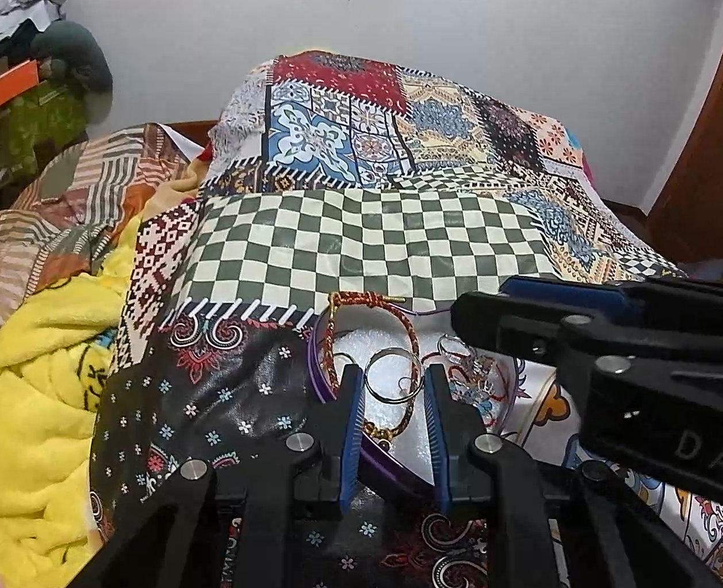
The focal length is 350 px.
> I'd like the distance from the camera to point (269, 252). Say it as you would aloud.
Eight inches
> How far into the scene is point (467, 380), counting from the camera? Say it as you would aloud.
Six inches
> What's the range from the camera to point (605, 327)? Say it as you would aloud.
Three inches
> What's the camera depth reading for point (290, 0)? Say it as you would aloud.
Thirty-six inches
> For this image, determine the depth of point (609, 277). Say it as you would aloud.
Ten inches
